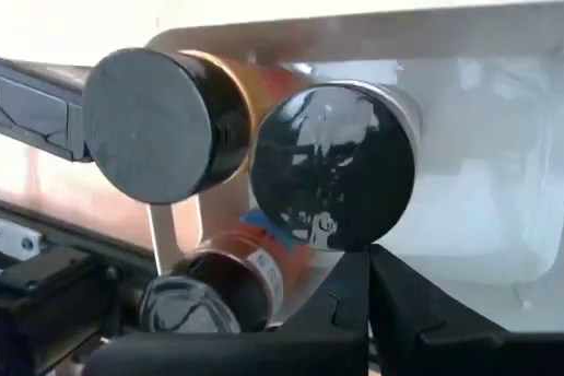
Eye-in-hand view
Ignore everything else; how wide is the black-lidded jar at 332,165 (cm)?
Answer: 4.4 cm
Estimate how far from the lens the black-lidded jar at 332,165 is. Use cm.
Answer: 9.2 cm
